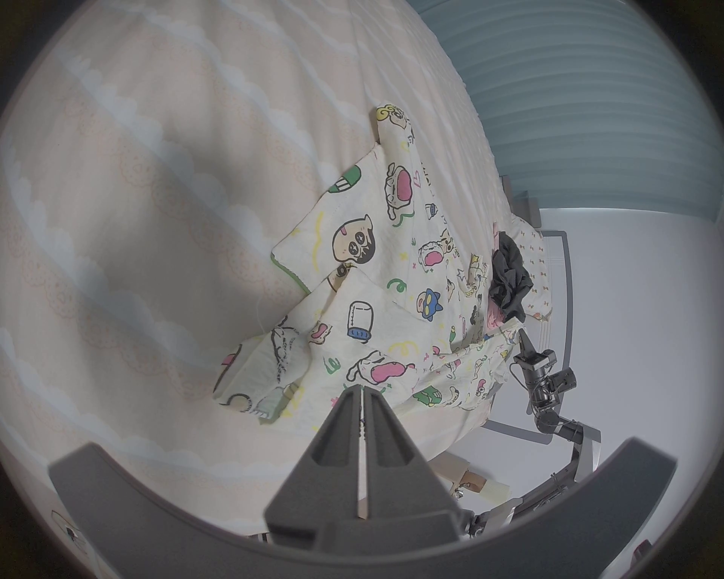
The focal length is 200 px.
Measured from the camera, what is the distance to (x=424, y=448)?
0.329 m

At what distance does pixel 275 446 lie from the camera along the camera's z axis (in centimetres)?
11.9

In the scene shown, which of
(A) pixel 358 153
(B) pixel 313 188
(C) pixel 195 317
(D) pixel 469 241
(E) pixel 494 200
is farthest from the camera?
(E) pixel 494 200

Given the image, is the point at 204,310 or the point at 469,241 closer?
the point at 204,310

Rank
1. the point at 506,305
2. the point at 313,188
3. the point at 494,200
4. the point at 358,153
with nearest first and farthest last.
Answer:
the point at 313,188
the point at 358,153
the point at 506,305
the point at 494,200

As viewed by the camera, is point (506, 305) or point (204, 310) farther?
point (506, 305)

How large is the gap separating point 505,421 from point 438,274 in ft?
4.320

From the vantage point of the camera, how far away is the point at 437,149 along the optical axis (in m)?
0.291

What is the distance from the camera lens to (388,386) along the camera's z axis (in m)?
0.156

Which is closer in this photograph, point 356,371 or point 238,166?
point 238,166

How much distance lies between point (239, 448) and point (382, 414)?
11.7 centimetres

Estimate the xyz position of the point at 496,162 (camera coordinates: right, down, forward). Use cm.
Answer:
(106.0, -100.3, 117.8)

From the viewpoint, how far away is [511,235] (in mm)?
1067

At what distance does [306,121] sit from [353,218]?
91mm

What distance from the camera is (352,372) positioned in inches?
5.65

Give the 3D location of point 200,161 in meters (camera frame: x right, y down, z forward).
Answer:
(-0.094, -0.075, 0.080)

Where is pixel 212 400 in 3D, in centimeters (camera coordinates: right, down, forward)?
(-9.1, 6.8, 9.2)

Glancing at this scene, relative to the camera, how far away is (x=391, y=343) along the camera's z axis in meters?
0.158

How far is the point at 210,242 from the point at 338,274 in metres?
0.089

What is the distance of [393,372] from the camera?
6.05 inches

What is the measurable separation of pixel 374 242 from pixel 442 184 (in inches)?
9.34

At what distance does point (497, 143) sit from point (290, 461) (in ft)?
5.947

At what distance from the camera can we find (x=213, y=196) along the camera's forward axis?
0.090 meters
